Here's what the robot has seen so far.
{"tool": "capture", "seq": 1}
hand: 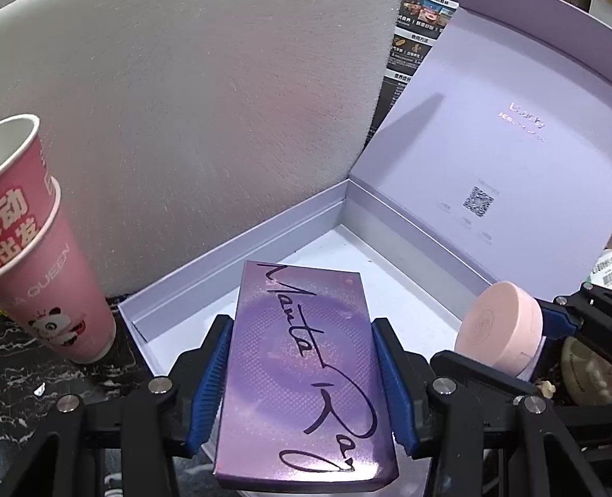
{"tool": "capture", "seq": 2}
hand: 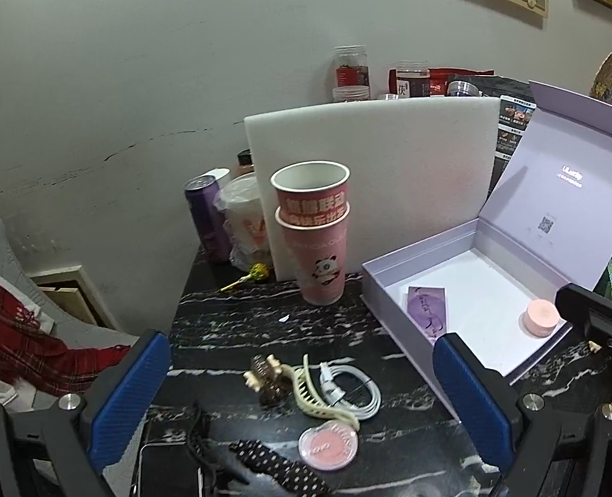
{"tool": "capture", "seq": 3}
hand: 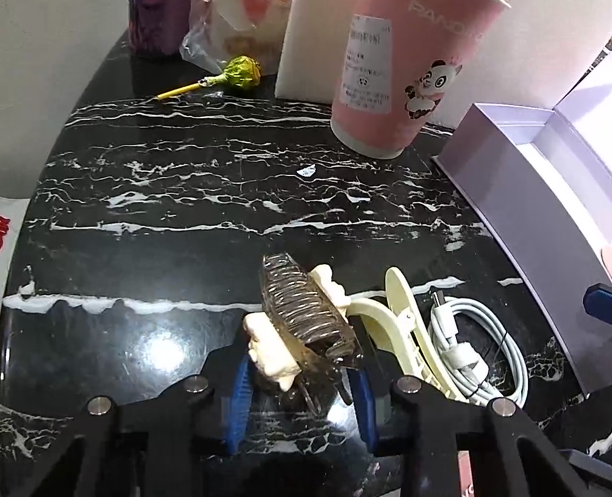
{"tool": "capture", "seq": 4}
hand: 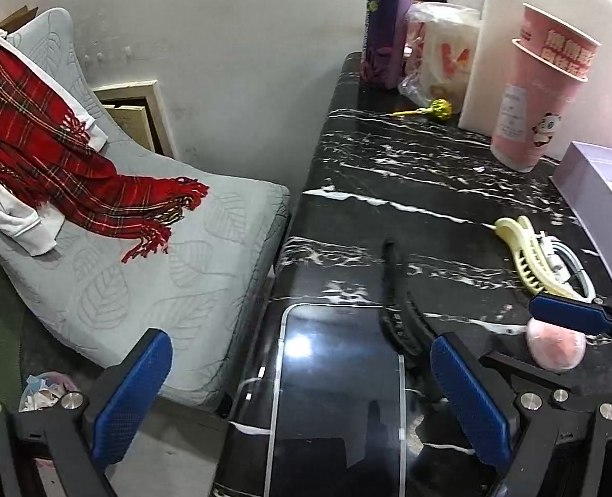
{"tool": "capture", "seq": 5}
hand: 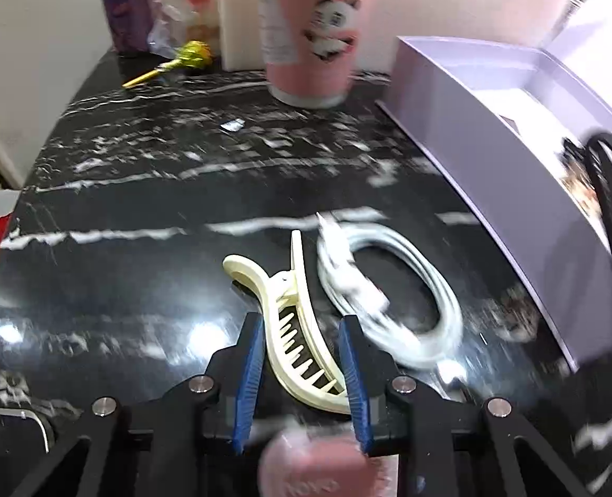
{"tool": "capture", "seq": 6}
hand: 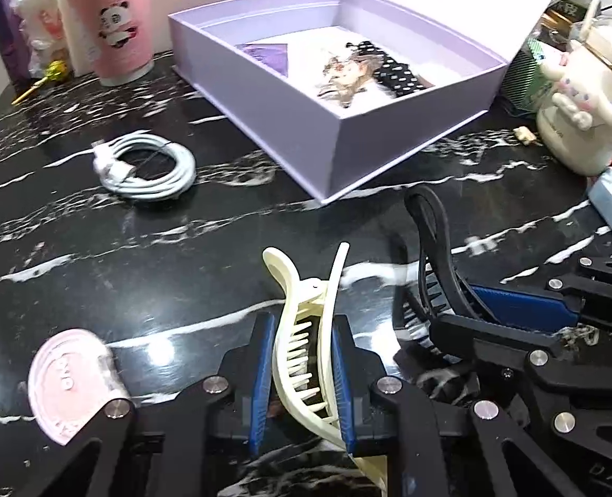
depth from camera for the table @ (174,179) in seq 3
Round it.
Depth: 16 cm.
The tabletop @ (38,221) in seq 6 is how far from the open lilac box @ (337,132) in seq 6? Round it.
Around 19 cm, point to point.
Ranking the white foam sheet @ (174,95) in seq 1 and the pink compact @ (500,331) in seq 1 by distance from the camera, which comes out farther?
The white foam sheet, I'd say.
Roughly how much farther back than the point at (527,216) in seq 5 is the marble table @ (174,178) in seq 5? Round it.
by 3 cm
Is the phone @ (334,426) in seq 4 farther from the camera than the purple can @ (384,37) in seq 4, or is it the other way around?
The purple can, it's more distant.
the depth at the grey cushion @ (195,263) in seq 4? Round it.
Maybe 56 cm.
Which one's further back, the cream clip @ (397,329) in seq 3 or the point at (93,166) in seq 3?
My answer is the point at (93,166) in seq 3.
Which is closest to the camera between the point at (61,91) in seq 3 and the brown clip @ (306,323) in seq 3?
The brown clip @ (306,323) in seq 3 is closest.
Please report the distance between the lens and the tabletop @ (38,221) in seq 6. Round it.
It's roughly 16 cm from the lens.
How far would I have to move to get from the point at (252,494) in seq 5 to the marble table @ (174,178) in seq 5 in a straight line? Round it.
I'd say 17 cm.
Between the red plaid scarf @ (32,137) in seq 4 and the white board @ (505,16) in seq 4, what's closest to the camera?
Pretty sure it's the white board.
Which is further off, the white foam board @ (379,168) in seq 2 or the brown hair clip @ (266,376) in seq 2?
The white foam board lies farther out.
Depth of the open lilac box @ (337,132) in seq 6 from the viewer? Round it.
I'd estimate 14 cm.
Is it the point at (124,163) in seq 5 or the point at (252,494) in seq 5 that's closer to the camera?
I'd say the point at (252,494) in seq 5.
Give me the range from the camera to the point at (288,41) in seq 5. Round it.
About 16 cm from the camera.
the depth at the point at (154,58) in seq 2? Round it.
It's 50 cm away.
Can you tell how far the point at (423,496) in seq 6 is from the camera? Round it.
The camera is 4 cm from the point at (423,496) in seq 6.
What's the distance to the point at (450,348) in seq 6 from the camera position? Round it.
Somewhere near 12 cm.
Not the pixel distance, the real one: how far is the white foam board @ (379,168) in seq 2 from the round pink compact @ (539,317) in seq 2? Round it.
Straight line: 29 cm.
